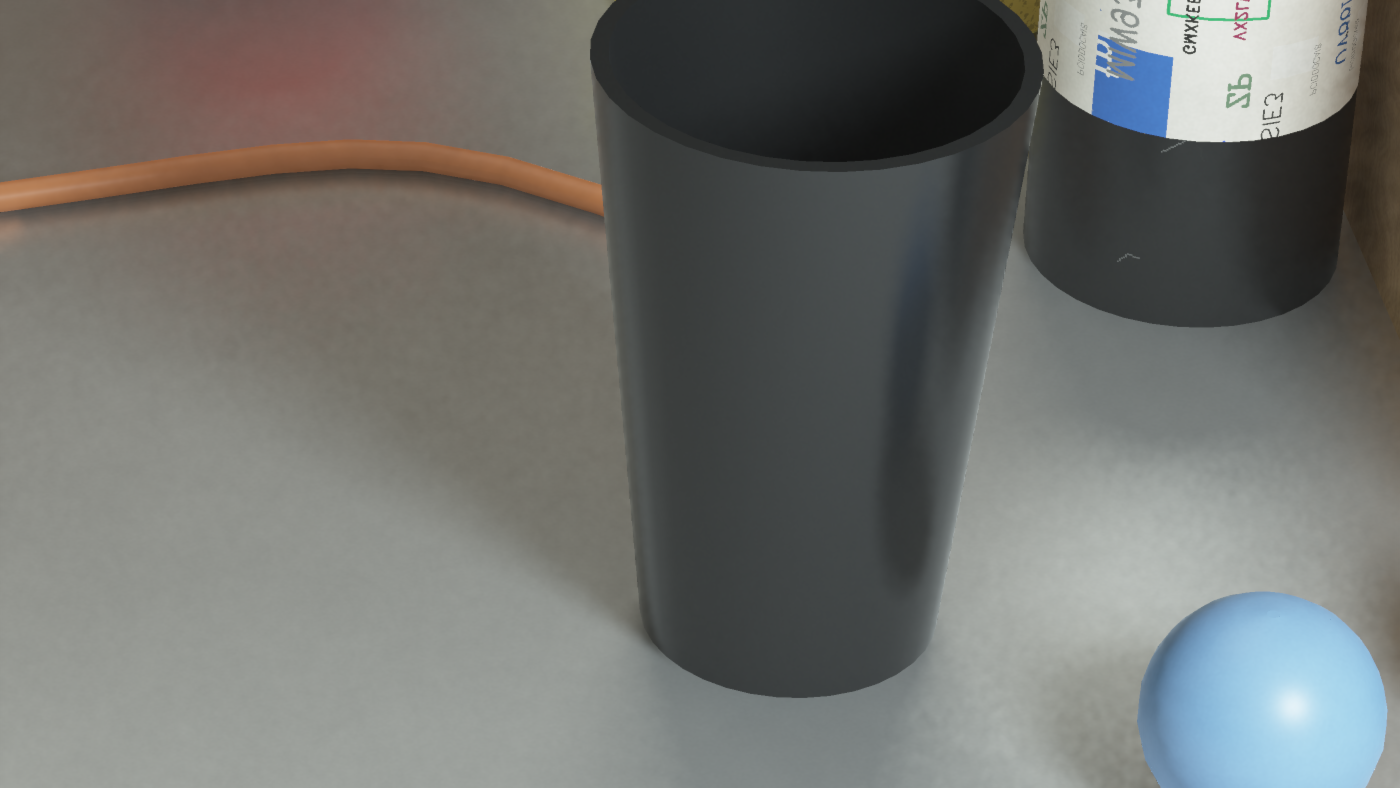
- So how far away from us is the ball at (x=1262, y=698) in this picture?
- 831 mm
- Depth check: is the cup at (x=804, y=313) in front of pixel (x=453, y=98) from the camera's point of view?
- Yes
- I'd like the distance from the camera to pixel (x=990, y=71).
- 864 mm
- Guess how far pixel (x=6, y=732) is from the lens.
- 869 mm
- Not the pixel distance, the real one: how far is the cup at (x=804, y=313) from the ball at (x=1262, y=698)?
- 94 mm
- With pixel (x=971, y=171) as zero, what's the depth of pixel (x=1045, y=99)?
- 156 mm
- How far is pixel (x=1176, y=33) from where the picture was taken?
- 952 mm
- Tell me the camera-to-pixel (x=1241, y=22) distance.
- 950 mm
